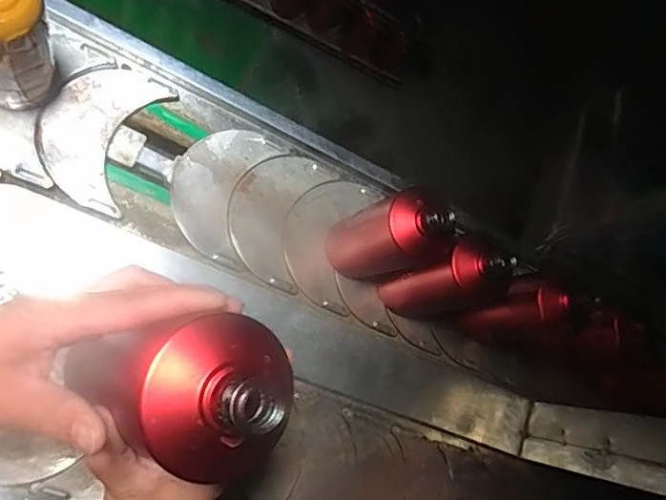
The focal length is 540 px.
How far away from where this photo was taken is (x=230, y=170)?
677mm

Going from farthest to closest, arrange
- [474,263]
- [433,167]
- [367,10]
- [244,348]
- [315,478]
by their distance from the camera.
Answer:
[433,167]
[367,10]
[315,478]
[474,263]
[244,348]

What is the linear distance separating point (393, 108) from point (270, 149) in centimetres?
94.0

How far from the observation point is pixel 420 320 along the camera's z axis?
73.1 cm

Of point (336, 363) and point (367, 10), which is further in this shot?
point (367, 10)

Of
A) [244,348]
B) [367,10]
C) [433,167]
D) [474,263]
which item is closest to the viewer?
[244,348]

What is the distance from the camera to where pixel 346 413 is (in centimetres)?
67.8

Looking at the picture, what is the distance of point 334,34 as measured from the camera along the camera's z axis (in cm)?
148.5

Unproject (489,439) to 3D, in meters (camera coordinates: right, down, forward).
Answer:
(0.221, 0.268, 0.757)

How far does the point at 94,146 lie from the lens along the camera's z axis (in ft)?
2.028

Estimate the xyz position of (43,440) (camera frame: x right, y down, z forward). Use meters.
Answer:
(-0.293, 0.193, 0.541)

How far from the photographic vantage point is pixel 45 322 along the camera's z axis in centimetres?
25.4

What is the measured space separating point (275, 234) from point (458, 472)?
406 millimetres

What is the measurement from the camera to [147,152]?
25.74 inches

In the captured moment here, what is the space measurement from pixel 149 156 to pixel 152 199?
58 mm

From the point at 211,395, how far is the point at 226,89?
0.517 m

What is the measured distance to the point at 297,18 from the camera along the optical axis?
57.40 inches

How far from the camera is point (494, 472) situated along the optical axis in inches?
29.49

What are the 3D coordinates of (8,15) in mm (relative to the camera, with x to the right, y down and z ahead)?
(-275, -198, 452)

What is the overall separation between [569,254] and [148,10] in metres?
1.227

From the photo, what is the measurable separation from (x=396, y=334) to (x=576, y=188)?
0.431 meters

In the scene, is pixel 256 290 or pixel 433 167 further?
pixel 433 167

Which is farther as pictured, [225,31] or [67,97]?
[225,31]
